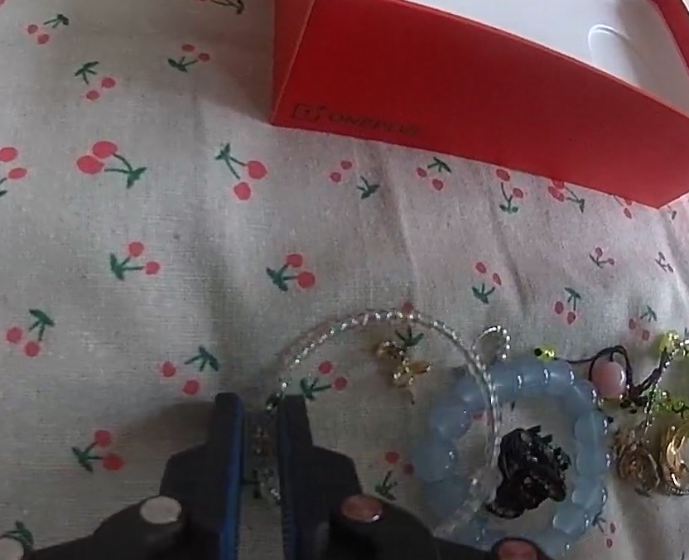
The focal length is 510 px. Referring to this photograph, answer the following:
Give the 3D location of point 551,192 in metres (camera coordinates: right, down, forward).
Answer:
(0.077, -0.032, 0.176)

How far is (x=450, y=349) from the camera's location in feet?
0.454

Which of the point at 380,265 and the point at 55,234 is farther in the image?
the point at 380,265

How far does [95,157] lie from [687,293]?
0.733ft

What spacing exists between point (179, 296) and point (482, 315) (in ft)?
0.277

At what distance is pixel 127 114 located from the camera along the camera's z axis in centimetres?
12.7

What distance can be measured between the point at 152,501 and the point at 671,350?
182mm

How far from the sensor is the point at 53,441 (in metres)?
0.098

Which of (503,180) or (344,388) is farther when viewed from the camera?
(503,180)

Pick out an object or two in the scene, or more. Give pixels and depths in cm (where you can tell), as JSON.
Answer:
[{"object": "red box", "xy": [454, 112], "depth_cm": 14.1}, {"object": "blue bead bracelet", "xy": [591, 442]}, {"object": "thin clear bead bracelet", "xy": [367, 321]}]

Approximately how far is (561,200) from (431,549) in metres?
0.143

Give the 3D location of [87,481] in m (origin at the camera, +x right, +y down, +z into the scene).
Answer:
(-0.057, 0.046, 0.098)

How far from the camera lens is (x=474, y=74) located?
12.3 cm

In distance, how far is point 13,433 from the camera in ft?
0.311

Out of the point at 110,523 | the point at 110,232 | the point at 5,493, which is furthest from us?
the point at 110,232

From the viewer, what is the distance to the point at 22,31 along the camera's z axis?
0.125 m

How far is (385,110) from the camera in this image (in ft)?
0.460

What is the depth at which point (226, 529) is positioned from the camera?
0.072 metres
